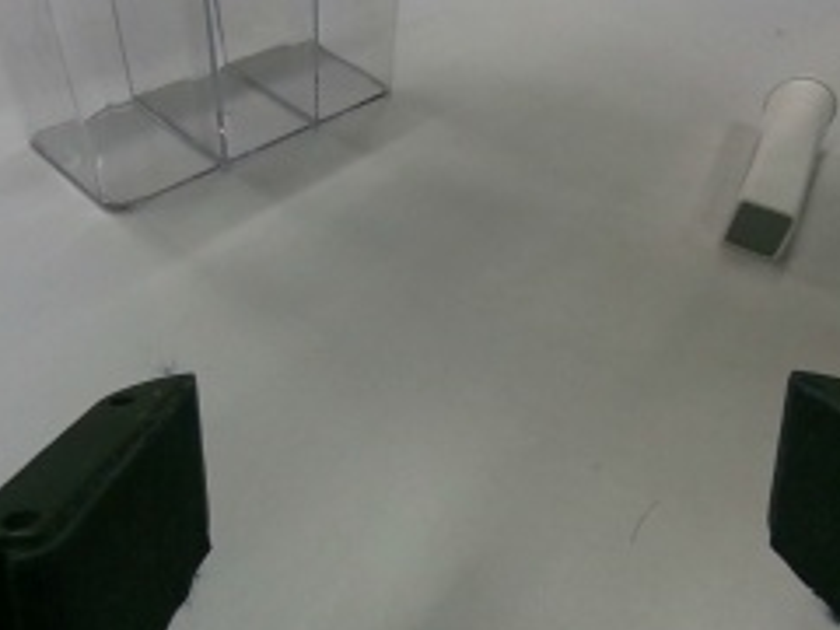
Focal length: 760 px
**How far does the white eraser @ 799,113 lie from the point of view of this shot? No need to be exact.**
Approx. 11 in

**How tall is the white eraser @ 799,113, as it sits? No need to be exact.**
Approx. 1 in

